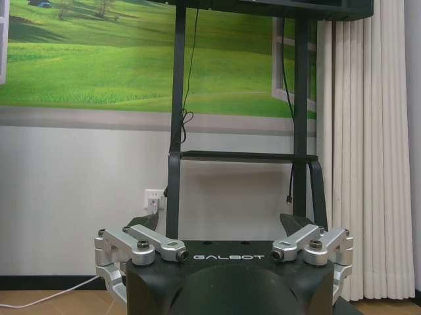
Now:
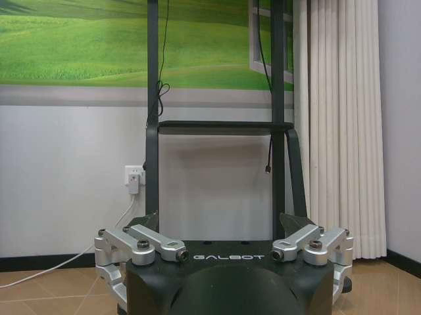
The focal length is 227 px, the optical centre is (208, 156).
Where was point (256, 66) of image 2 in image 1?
[279, 94]
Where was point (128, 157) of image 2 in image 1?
[149, 182]
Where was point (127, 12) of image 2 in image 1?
[154, 40]
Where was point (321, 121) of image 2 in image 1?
[345, 152]
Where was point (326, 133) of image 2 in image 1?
[350, 164]
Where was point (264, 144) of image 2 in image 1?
[286, 173]
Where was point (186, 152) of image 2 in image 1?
[206, 178]
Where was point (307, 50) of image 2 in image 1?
[331, 80]
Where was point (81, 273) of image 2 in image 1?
[96, 297]
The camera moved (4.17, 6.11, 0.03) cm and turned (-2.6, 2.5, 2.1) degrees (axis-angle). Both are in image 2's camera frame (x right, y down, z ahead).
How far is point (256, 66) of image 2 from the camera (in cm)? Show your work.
Same point in image 1: (279, 94)
Lens distortion: small
Without the rotation = (279, 94) rotated by (2.6, -2.5, -2.1) degrees = (267, 81)
Disparity in y = 81 - 66 = 15 px
Pixels from centre = 81 - 156 = -75 px
Depth = (focal length * move down - pixels from centre * move ahead) / disparity = (227 * 6.11 - (-75) * 0.03) / 15 = (1386.97 - (-2.25)) / 15 = 1389.22 / 15 = 92.6 cm
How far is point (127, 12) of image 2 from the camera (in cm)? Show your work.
Same point in image 1: (154, 40)
Lens distortion: small
Without the rotation = (154, 40) rotated by (2.6, -2.5, -2.1) degrees = (137, 28)
Disparity in y = 28 - 12 = 16 px
Pixels from centre = 28 - 156 = -128 px
Depth = (focal length * move down - pixels from centre * move ahead) / disparity = (227 * 6.11 - (-128) * 0.03) / 16 = (1386.97 - (-3.84)) / 16 = 1390.81 / 16 = 86.9 cm
